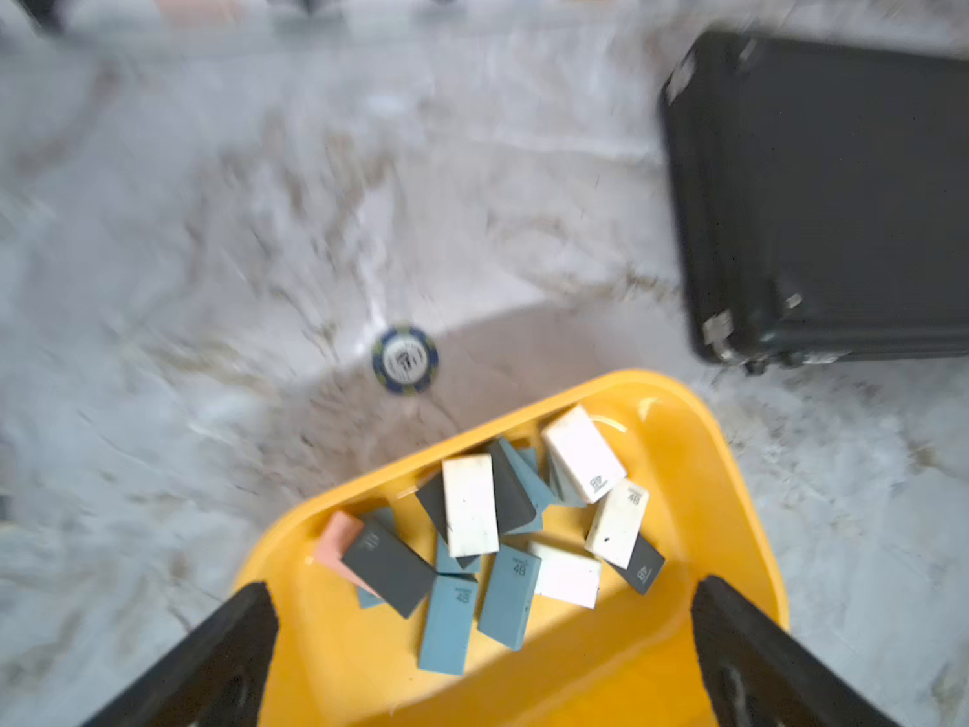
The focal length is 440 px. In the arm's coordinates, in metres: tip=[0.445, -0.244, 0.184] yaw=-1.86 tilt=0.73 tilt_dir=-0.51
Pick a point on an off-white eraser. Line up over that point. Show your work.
Off-white eraser: pixel (588, 458)
Where the gripper would land: (435, 524)
Error right in the image ≈ 0.079 m
Error up in the image ≈ 0.031 m
Image right, in the arm's axes = (cos(yaw), sin(yaw)) = (cos(-1.86), sin(-1.86)) = (-0.285, -0.958)
Image up, in the arm's axes = (-sin(yaw), cos(yaw)) = (0.958, -0.285)
Move = error right × image right + error up × image up = 0.079 × (-0.285, -0.958) + 0.031 × (0.958, -0.285) = (0.007, -0.085) m
Goal = tip + move = (0.445, -0.244) + (0.007, -0.085) = (0.452, -0.329) m
Distance to move = √(0.007² + (-0.085)²) = 0.085 m
Lined up before the move (within 0.02 m)? 0.085 ≥ 0.02, so no
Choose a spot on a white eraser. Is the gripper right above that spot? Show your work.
White eraser: pixel (467, 472)
Where the gripper would land: (435, 524)
Error right in the image ≈ 0.015 m
Error up in the image ≈ 0.024 m
Image right, in the arm's axes = (cos(yaw), sin(yaw)) = (cos(-1.86), sin(-1.86)) = (-0.285, -0.958)
Image up, in the arm's axes = (-sin(yaw), cos(yaw)) = (0.958, -0.285)
Move = error right × image right + error up × image up = 0.015 × (-0.285, -0.958) + 0.024 × (0.958, -0.285) = (0.019, -0.021) m
Goal = tip + move = (0.445, -0.244) + (0.019, -0.021) = (0.464, -0.265) m
Distance to move = √(0.019² + (-0.021)²) = 0.028 m
Lined up (within 0.02 m)? 0.028 ≥ 0.02, so no
